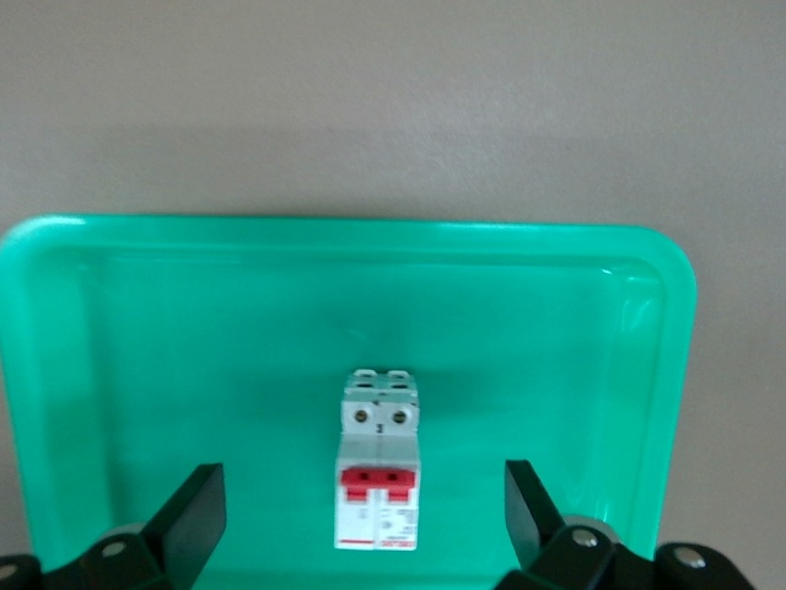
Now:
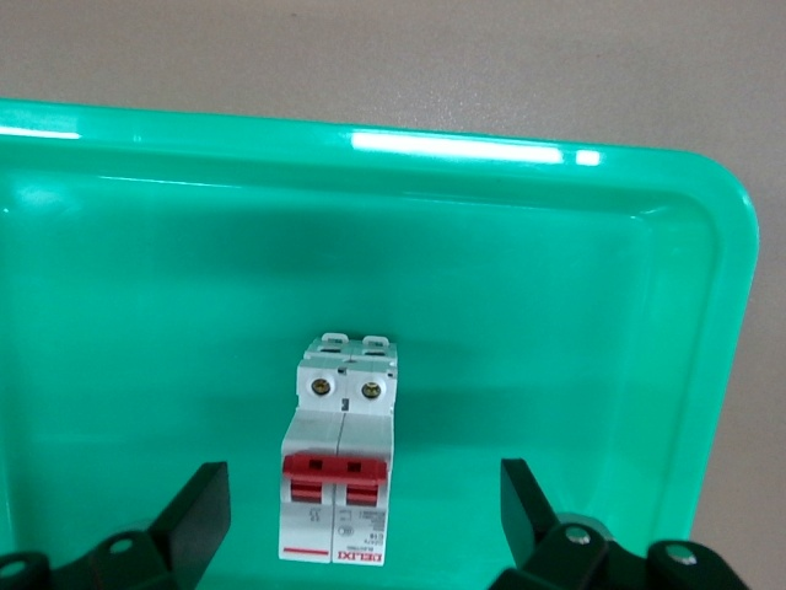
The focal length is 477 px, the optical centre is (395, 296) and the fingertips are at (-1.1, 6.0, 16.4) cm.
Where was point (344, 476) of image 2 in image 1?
[384, 484]
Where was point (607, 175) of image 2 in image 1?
[575, 246]
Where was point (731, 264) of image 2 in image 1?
[676, 308]
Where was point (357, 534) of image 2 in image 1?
[395, 526]
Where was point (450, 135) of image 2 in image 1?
[449, 224]
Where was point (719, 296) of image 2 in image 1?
[668, 332]
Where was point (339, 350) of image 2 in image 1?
[371, 385]
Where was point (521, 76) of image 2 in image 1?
[505, 167]
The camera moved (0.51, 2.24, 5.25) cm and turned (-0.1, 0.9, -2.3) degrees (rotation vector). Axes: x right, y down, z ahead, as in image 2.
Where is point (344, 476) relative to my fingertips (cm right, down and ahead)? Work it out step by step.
Match in image 1: (384, 484)
Lens distortion: small
With the camera's turn undone = (384, 484) rotated by (0.1, -0.9, 2.3) degrees = (369, 482)
Disparity in x = 369 - 344 = 25 px
Pixels from centre = 369 - 395 = -26 px
Depth = (focal length × move right - pixels from centre × move ahead) / disparity = (477 × 0.51 - (-26) × 5.25) / 25 = (243.27 - (-136.5)) / 25 = 379.77 / 25 = 15.2 cm
Right of the camera = (x - centre x) × depth / focal length = (344 - 395) × 15.2 / 477 = -1.6 cm
Down from the camera = (y - centre y) × depth / focal length = (476 - 296) × 15.2 / 477 = 5.7 cm
From the fingertips = (right, down, depth) - fingertips = (-1.6, 5.7, 15.2) - (-1.1, 6.0, 16.4) = (-0.5, -0.3, -1.2) cm
Between the fingers? yes
